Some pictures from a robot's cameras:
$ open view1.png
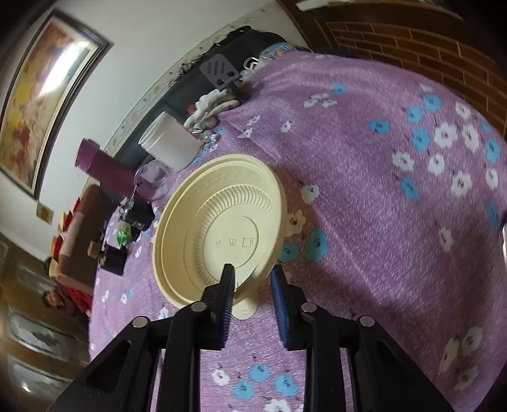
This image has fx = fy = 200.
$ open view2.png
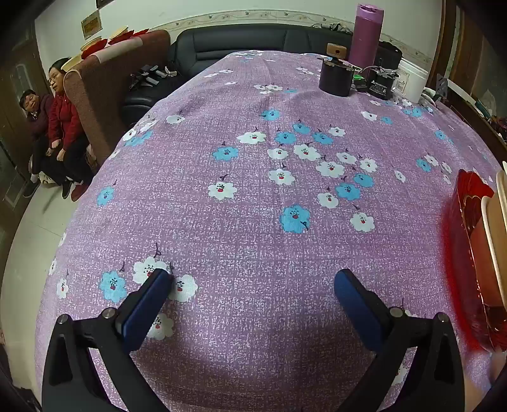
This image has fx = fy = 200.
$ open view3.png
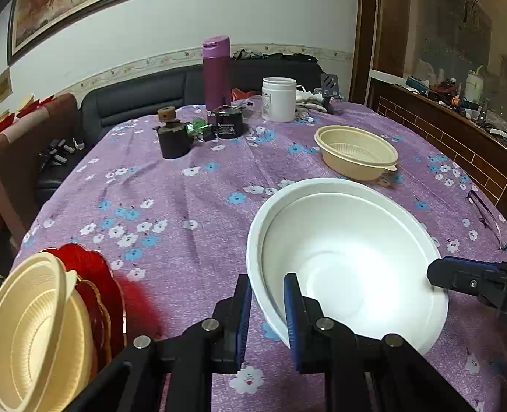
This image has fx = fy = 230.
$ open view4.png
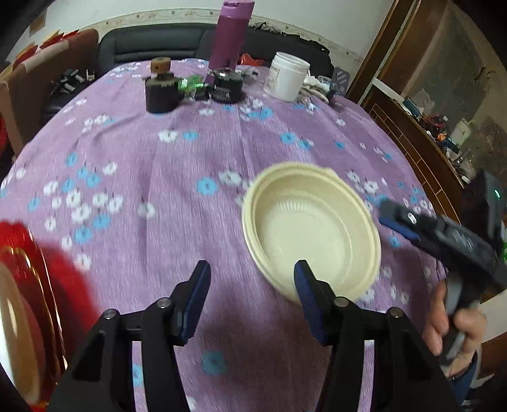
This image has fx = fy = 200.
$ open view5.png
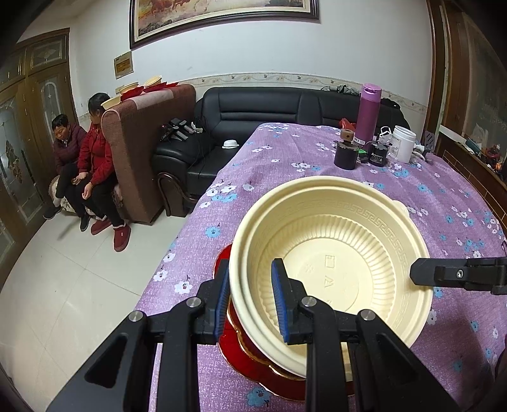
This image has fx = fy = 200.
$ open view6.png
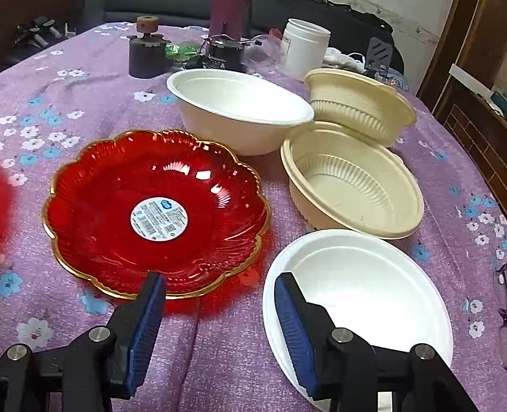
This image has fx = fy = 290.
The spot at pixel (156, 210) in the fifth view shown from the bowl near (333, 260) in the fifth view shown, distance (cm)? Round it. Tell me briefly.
Somewhere around 150 cm.
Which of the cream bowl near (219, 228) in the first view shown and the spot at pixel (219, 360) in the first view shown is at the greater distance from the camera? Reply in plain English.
The cream bowl near (219, 228) in the first view shown, by depth.
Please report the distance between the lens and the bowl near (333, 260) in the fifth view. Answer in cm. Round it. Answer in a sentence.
The depth is 15 cm.
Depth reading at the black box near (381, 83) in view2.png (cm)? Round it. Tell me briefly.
About 26 cm.
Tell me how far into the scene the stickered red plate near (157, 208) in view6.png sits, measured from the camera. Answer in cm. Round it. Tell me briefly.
Somewhere near 22 cm.
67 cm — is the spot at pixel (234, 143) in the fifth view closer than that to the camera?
Nope
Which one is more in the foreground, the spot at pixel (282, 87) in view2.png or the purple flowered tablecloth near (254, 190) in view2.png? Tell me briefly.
Closer: the purple flowered tablecloth near (254, 190) in view2.png
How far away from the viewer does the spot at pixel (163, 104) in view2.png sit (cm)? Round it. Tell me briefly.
23 cm.
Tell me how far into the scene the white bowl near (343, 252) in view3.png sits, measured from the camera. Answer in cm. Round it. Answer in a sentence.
It's 19 cm away.
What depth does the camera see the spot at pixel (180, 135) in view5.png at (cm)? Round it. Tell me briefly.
Roughly 124 cm from the viewpoint.
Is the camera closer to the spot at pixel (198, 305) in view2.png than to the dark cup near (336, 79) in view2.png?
Yep
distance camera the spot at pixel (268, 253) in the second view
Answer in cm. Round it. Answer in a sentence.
It's roughly 12 cm from the lens.
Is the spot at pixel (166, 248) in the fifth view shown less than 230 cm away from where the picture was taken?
Yep
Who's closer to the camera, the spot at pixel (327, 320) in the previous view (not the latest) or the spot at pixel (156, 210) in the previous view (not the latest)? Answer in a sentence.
The spot at pixel (327, 320) in the previous view (not the latest) is closest.
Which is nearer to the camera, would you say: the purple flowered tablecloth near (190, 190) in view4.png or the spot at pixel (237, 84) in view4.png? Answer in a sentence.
The purple flowered tablecloth near (190, 190) in view4.png is nearer the lens.
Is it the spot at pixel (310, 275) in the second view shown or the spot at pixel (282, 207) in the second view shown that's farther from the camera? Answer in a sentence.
The farther one is the spot at pixel (282, 207) in the second view shown.
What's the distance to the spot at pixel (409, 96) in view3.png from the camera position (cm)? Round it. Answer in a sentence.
The depth is 92 cm.
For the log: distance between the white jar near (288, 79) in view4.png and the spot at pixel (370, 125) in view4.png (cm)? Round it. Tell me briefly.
~29 cm
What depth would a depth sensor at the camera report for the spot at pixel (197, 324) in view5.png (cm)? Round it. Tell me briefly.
About 7 cm from the camera.
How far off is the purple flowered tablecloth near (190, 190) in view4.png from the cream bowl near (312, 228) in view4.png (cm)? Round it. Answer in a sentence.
I'd say 14 cm.
